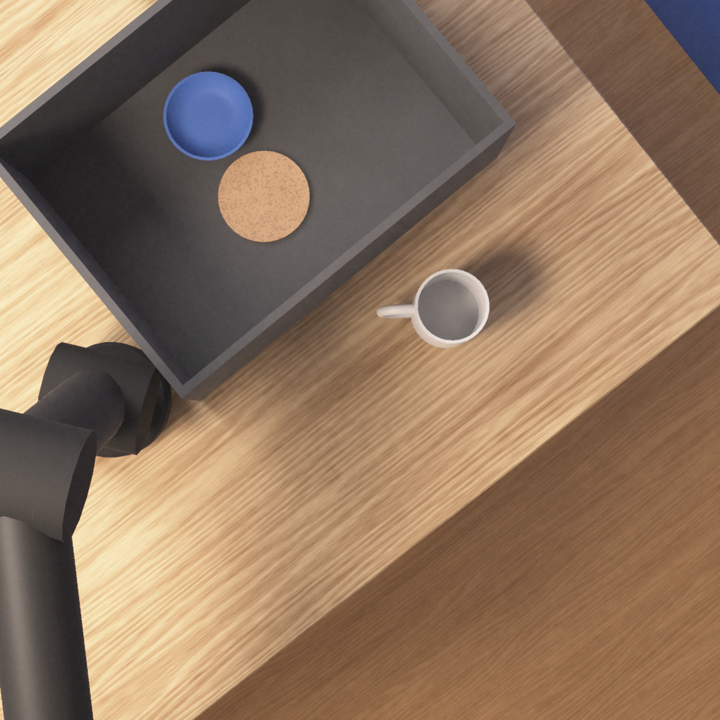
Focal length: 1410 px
Question: Out of pixel (552,546) and the mug at (445,308), which one is the farther away?
Answer: Pixel (552,546) is deeper.

Question: How far is pixel (311,80) from me, looking through this camera in meters? Roughly is fine.
Answer: Approximately 1.5 metres.

Question: What's the length of the vector from the bowl at (208,116) to the coaster at (263,196) in meters? Roughly is fine.
Answer: Estimated: 0.1 metres.

Question: What is the distance between the camera and the bowl at (208,116) in meters? Roughly is fine.
Answer: Somewhere near 1.5 metres.

Question: From where this photo was taken, how far away is pixel (351,183) in meters? Roughly is fine.
Answer: I'd estimate 1.5 metres.

